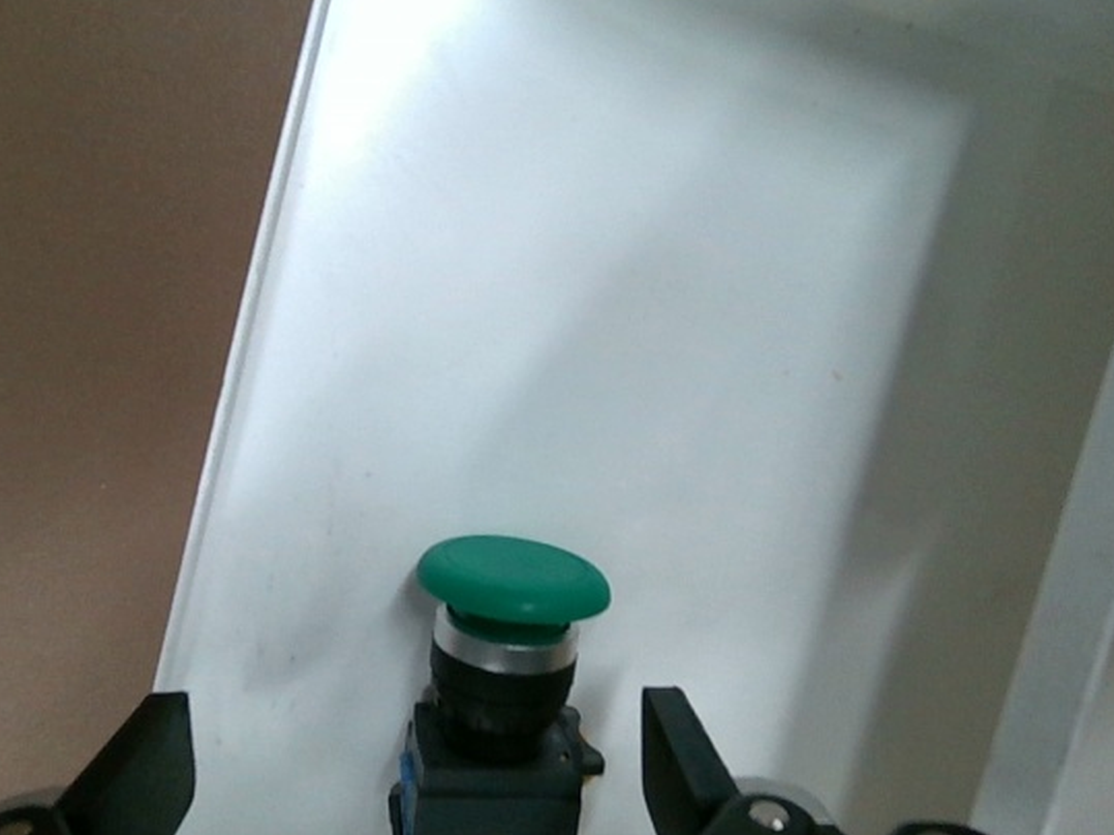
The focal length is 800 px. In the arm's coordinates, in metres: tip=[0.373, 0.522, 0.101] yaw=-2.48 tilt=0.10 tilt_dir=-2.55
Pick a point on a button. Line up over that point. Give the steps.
Button: pixel (503, 732)
Where the gripper would land: (414, 703)
Error right in the picture ~ 0.016 m
Error up in the picture ~ 0.001 m
Picture right, in the arm's axes = (cos(yaw), sin(yaw)) = (cos(-2.48), sin(-2.48)) = (-0.789, -0.614)
Picture up, in the arm's axes = (-sin(yaw), cos(yaw)) = (0.614, -0.789)
Move = error right * picture right + error up * picture up = 0.016 * (-0.789, -0.614) + 0.001 * (0.614, -0.789) = (-0.012, -0.011) m
New position = tip + move = (0.373, 0.522) + (-0.012, -0.011) = (0.361, 0.511) m
Length of the move = sqrt((-0.012)**2 + (-0.011)**2) = 0.016 m
Lined up before the move (within 0.02 m)? 0.016 < 0.02, so yes
